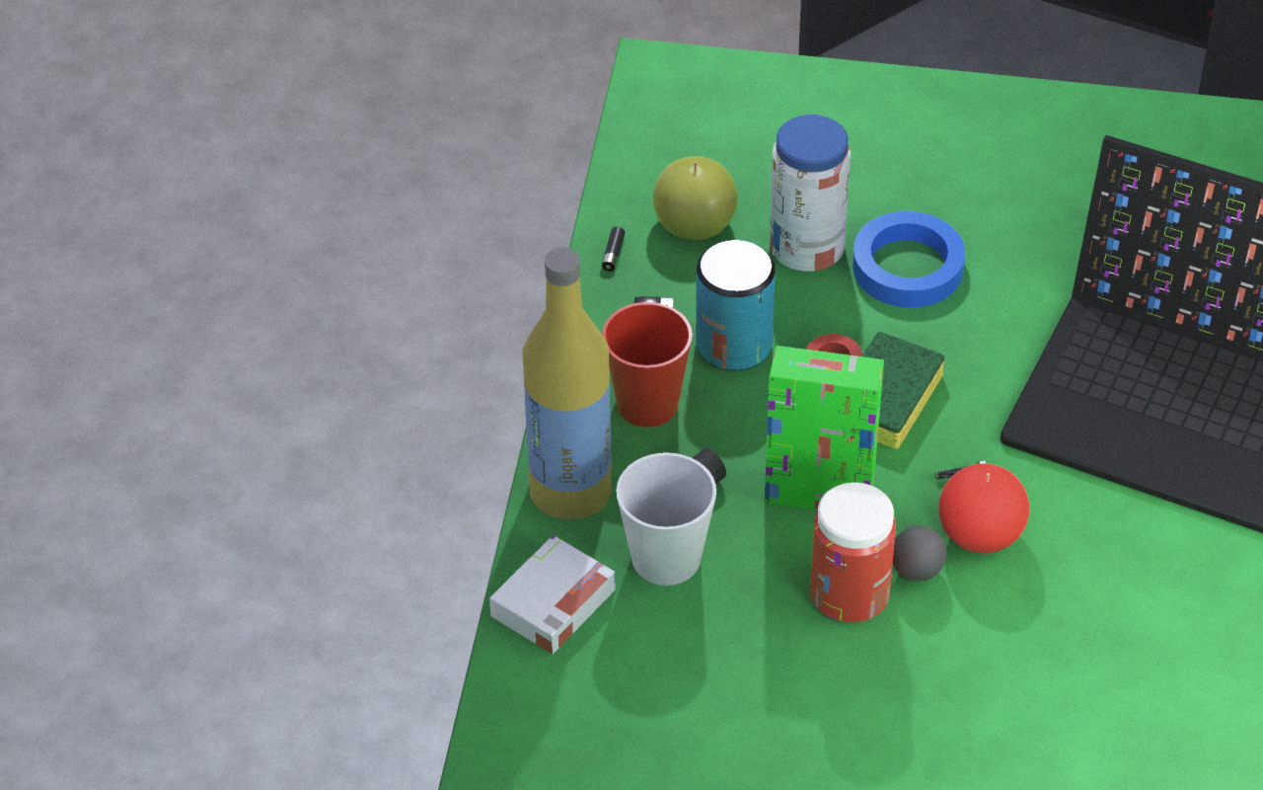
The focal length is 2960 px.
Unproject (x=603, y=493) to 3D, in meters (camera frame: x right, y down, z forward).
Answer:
(-0.026, 0.090, 2.720)

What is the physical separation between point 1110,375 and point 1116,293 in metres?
0.09

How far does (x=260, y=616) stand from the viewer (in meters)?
3.59

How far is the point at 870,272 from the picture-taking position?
9.511ft

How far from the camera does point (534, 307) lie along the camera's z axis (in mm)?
3935

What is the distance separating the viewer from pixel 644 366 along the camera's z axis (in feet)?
8.92

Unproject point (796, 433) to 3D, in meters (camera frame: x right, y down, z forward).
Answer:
(0.148, 0.034, 2.654)

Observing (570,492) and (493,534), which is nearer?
(570,492)

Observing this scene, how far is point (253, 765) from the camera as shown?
3.45 meters

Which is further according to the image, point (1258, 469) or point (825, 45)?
point (825, 45)

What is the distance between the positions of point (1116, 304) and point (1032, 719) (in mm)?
494

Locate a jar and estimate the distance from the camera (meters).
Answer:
[853,552], 2.564 meters

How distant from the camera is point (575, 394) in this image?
2.60m

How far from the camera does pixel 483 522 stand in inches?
145.19

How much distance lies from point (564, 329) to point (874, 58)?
5.888 feet

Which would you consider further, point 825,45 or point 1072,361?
point 825,45

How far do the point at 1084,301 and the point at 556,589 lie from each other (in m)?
0.63

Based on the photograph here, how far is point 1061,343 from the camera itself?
2.85m
